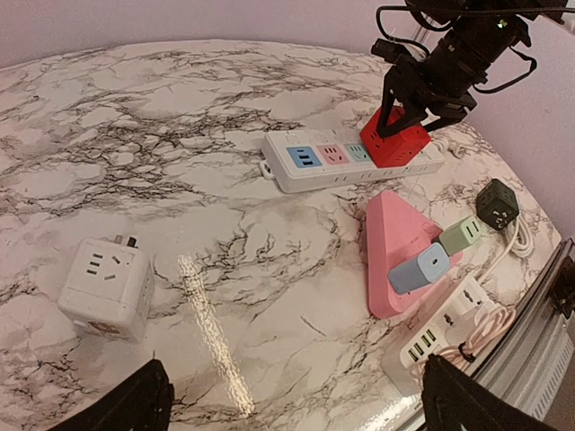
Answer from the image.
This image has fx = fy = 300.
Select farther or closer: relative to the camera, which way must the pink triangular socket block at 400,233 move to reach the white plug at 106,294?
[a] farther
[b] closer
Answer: b
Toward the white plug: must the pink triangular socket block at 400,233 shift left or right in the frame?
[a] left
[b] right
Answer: a
